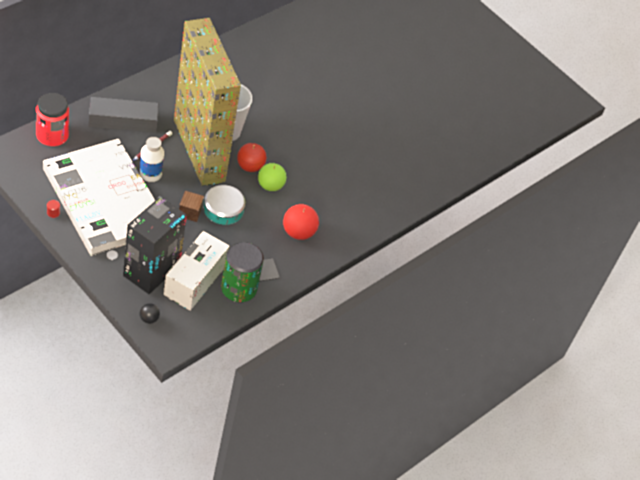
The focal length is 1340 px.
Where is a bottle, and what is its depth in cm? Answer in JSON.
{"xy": [152, 160], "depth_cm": 278.8}
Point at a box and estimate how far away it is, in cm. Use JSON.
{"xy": [153, 244], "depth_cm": 253.5}
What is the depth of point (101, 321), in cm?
361.6
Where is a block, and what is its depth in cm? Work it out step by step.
Position in the image: (123, 114)
Edge pixels: (89, 111), (157, 117)
Apparent size = √((157 − 89)² + (117 − 111)²) = 68 px
True size ≈ 14.5 cm
Depth = focal length × true size ÷ apparent size = 1340 × 14.5 ÷ 68 = 285.7 cm
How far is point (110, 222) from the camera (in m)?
2.726
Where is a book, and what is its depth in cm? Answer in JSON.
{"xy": [99, 193], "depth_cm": 276.7}
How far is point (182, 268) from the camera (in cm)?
262.7
